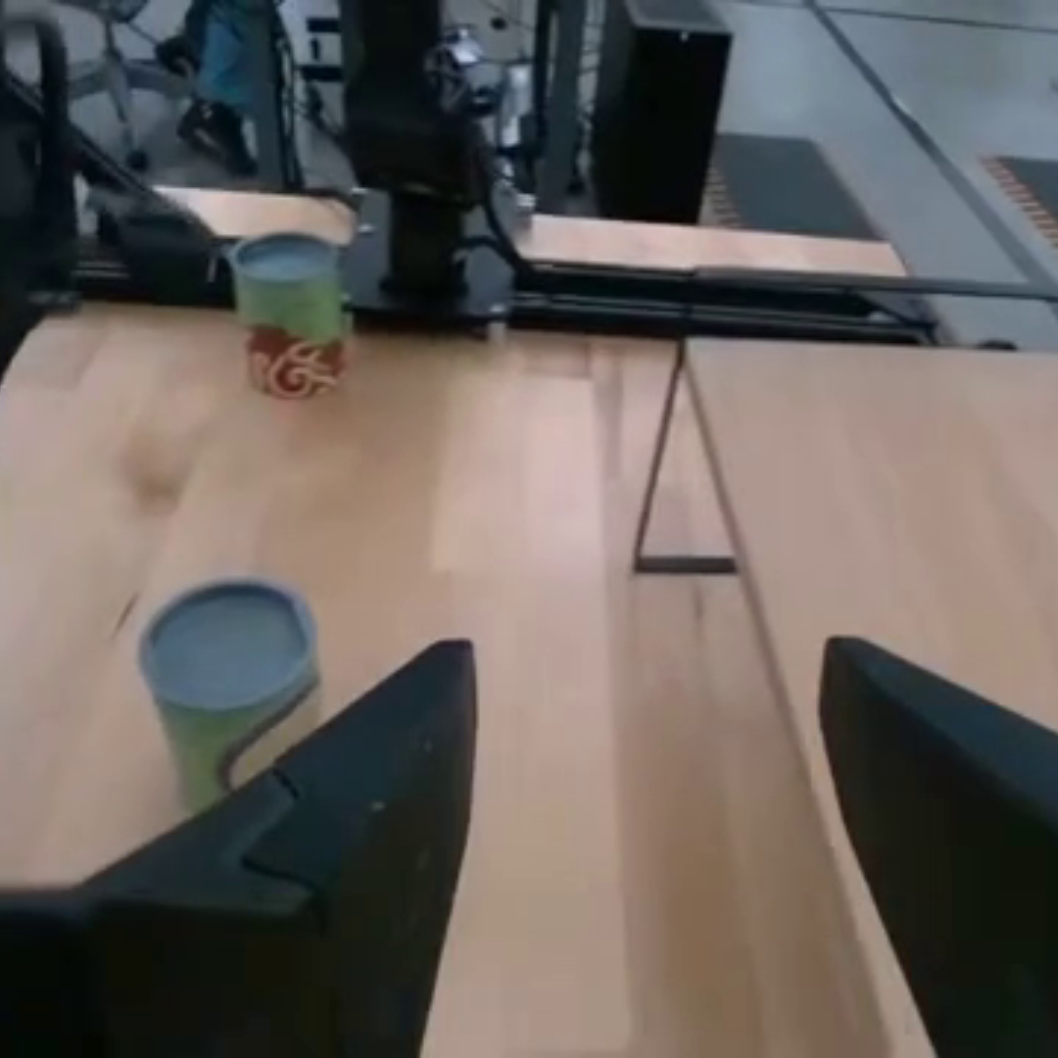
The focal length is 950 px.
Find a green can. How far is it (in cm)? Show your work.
Pixel: (286, 265)
Edges: (282, 233), (302, 399)
Apparent span = sqrt((302 - 282)**2 + (399 - 233)**2) = 167 px
Actual span ~ 10.2 cm
Depth = focal length * actual span / apparent span = 950 * 10.2 / 167 = 58.0 cm
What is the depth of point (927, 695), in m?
0.089
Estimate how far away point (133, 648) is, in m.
0.451
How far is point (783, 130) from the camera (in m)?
3.567
